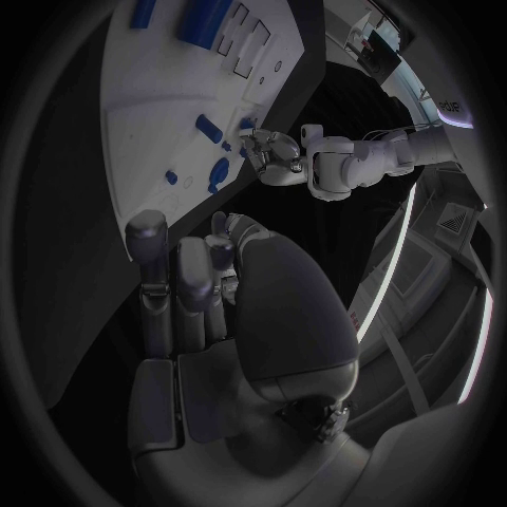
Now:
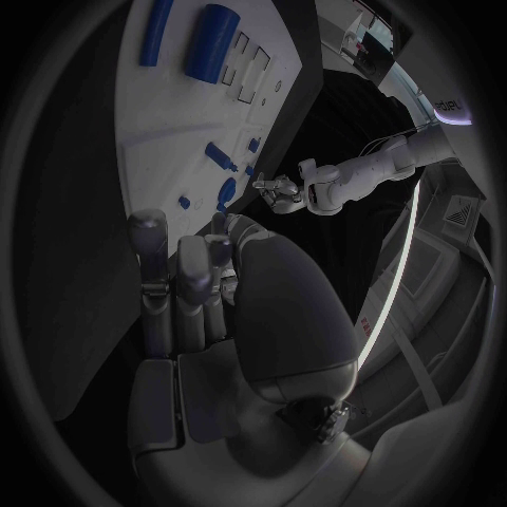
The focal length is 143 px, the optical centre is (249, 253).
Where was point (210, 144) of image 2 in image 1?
[202, 116]
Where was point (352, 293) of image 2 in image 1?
[343, 286]
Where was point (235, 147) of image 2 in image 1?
[229, 124]
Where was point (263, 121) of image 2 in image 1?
[260, 102]
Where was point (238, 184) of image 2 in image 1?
[231, 165]
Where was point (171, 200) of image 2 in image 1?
[158, 175]
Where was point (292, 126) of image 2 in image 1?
[290, 112]
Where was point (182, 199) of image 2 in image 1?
[169, 173]
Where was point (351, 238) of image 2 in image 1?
[344, 231]
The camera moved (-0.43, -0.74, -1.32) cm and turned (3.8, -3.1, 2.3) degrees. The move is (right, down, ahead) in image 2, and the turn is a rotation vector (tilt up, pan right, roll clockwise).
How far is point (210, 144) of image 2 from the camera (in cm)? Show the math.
In image 1: (202, 116)
Lens distortion: too large to triangulate
Depth ~ 16.4 cm
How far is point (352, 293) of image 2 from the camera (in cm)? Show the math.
In image 1: (343, 286)
Lens distortion: too large to triangulate
Depth ~ 100.0 cm
